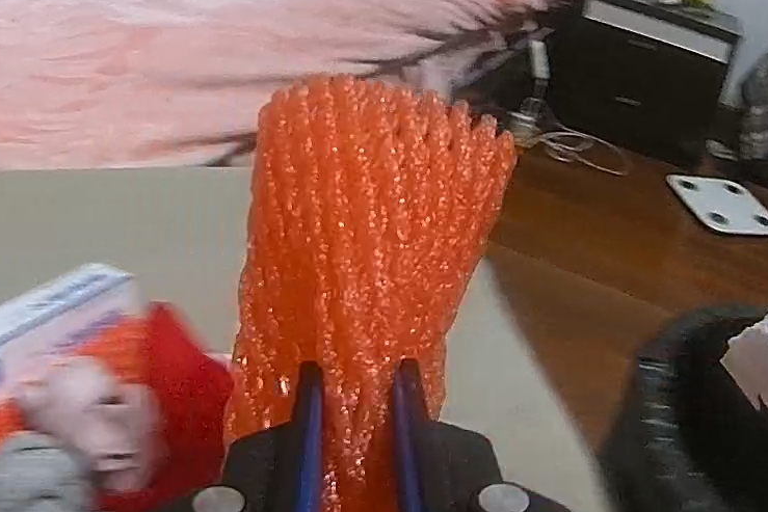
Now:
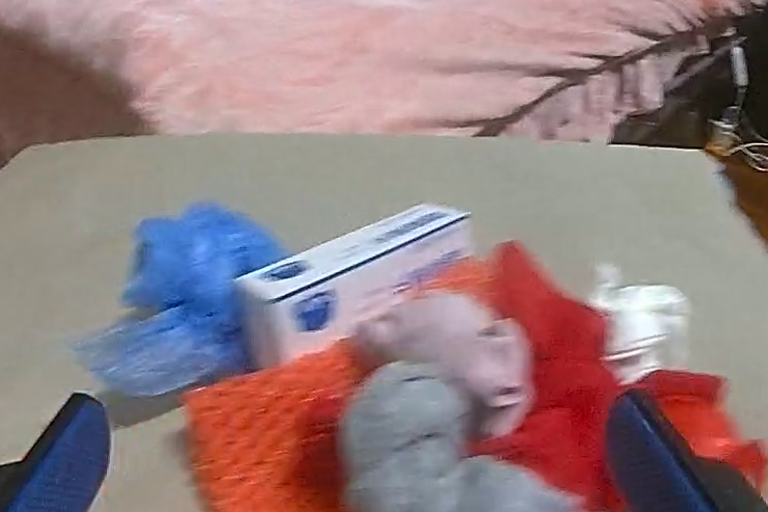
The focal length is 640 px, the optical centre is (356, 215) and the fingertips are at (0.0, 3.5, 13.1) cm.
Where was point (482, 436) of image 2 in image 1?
[106, 493]
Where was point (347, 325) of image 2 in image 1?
[11, 386]
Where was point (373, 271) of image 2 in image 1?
[34, 335]
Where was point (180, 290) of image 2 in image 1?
out of view
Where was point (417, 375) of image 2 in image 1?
[31, 445]
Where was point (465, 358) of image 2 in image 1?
[81, 427]
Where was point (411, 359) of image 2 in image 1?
[36, 428]
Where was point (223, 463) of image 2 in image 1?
out of view
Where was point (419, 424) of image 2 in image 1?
[28, 489]
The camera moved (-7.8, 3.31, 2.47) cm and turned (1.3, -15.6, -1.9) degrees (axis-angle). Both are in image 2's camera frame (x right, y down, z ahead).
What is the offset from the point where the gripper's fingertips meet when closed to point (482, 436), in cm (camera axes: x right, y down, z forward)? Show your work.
Match in image 1: (106, 493)
Lens distortion: too large to triangulate
Estimated depth ≈ 20.0 cm
Right of the camera ≈ 4.2 cm
Down from the camera ≈ 7.3 cm
Offset = (right, down, depth) - fingertips = (4.2, 7.3, 20.0) - (0.0, 3.5, 13.1) = (4.2, 3.8, 6.9) cm
Would the fingertips close on that exact spot? no
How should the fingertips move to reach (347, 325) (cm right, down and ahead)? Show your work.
Match in image 1: (11, 386)
Lens distortion: too large to triangulate
Estimated depth ≈ 24.9 cm
Right of the camera = (x - centre x) × depth / focal length = (347 - 356) × 24.9 / 640 = -0.4 cm
Down from the camera = (y - centre y) × depth / focal length = (325 - 215) × 24.9 / 640 = 4.3 cm
Offset = (right, down, depth) - fingertips = (-0.4, 4.3, 24.9) - (0.0, 3.5, 13.1) = (-0.4, 0.8, 11.8) cm
Would the fingertips close on that exact spot? no
